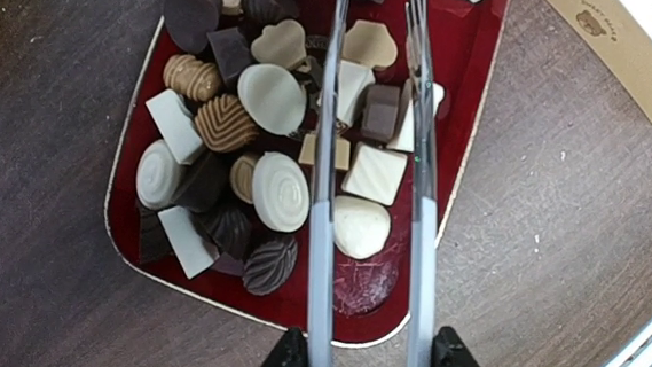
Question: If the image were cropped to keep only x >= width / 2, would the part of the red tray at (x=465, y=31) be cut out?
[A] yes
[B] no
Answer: B

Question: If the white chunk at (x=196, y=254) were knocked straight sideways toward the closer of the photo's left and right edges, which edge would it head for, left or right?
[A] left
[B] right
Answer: A

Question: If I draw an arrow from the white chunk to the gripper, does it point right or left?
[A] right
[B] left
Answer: A

